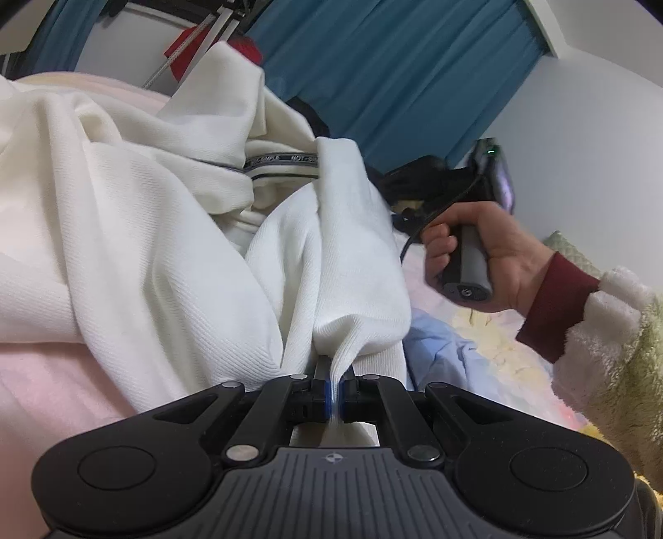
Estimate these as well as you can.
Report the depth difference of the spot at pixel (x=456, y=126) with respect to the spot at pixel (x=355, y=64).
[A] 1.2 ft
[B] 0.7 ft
[A]
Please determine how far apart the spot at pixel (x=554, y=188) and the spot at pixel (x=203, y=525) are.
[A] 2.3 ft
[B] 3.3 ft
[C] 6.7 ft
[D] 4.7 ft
[C]
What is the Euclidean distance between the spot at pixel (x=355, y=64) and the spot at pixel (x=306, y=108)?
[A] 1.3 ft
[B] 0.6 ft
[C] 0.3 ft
[A]
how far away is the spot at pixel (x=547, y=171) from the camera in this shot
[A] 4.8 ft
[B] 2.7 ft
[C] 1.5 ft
[A]
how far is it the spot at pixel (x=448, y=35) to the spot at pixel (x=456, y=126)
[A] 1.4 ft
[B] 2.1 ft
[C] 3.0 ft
[B]
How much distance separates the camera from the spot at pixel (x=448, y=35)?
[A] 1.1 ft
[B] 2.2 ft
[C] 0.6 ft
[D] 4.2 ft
[D]
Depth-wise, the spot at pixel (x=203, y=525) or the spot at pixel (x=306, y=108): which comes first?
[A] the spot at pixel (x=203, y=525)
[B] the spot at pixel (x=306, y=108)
[A]
